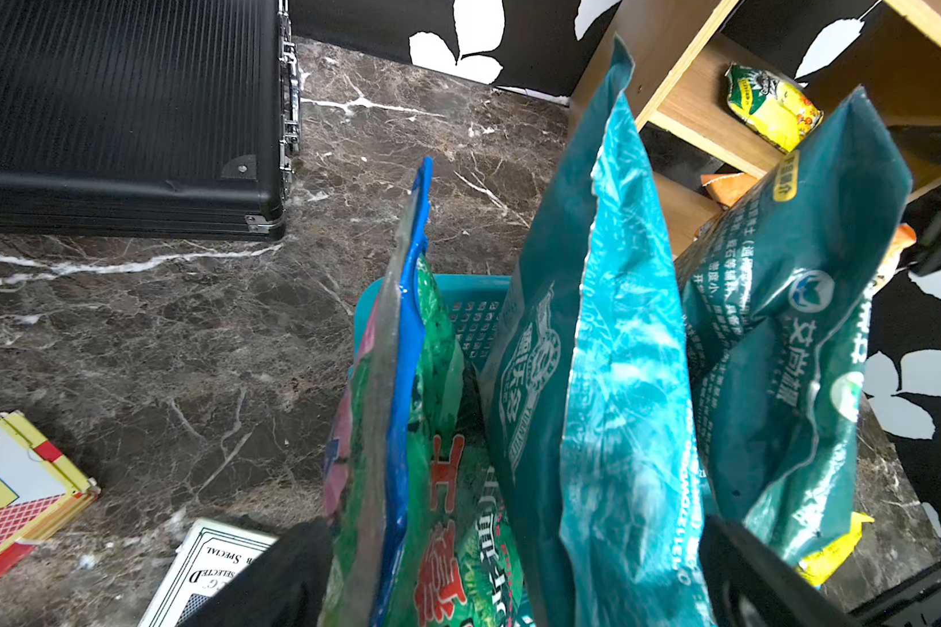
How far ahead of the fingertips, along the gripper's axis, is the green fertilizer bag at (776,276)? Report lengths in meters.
0.106 m
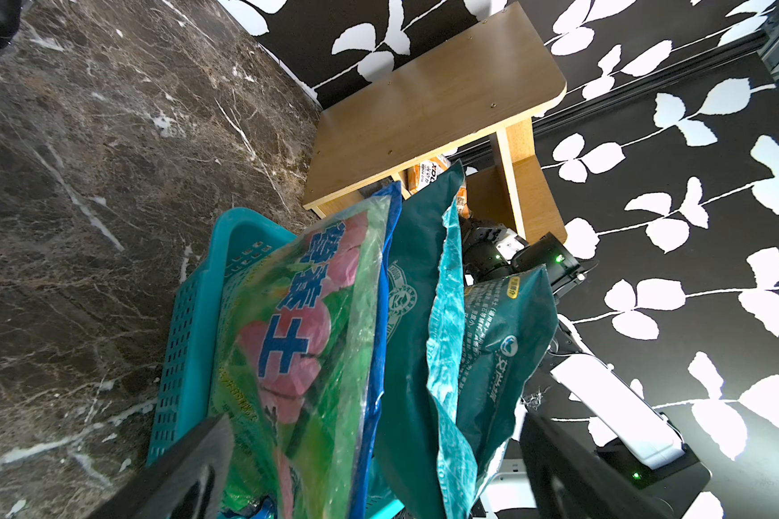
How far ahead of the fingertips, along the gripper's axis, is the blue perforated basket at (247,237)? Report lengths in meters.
0.169 m
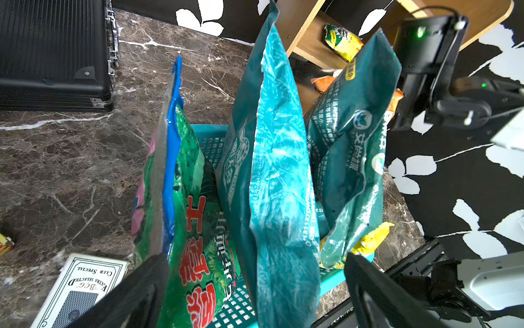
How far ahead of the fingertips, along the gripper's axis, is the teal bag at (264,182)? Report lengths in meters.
0.034 m
